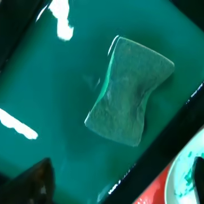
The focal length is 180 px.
how much to move the arm left or right and up or down so it lines up with the sponge at (129, 90)
Answer in a sentence.
Lining up the fingers on the sponge at (129, 90) means moving them 5mm to the right and 10mm up.
Alignment to the green tray at (27, 73), two components please: lateral and vertical. Answer in a sentence.
The sideways and vertical offset from the gripper's axis to the green tray at (27, 73) is 96mm to the left and 18mm up.
If the hand keeps moving straight where it points, how far until the fingertips are level with the green tray at (27, 73)? Answer in a sentence.
Projected onto the approach axis, the distance from the fingertips to the green tray at (27, 73) comes to 105mm.
